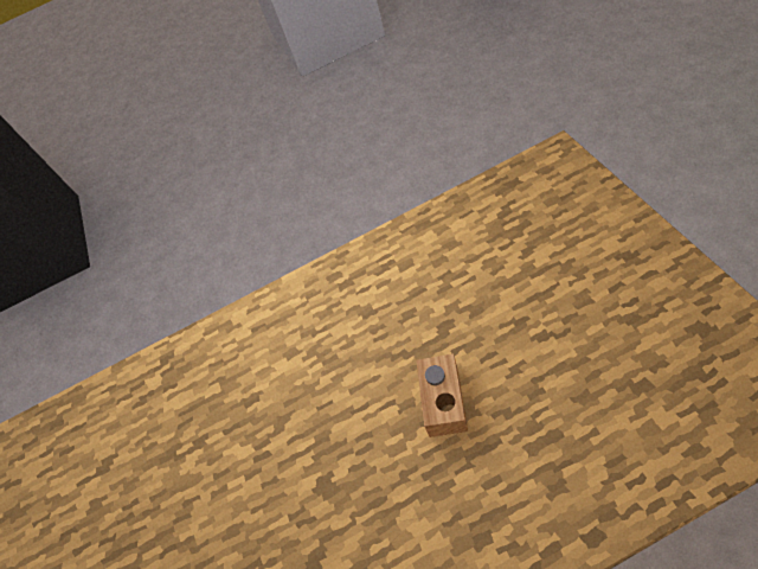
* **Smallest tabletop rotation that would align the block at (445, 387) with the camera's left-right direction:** 86°
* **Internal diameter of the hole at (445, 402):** 3 centimeters
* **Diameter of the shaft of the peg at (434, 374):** 3 centimeters
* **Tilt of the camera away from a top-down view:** 37°
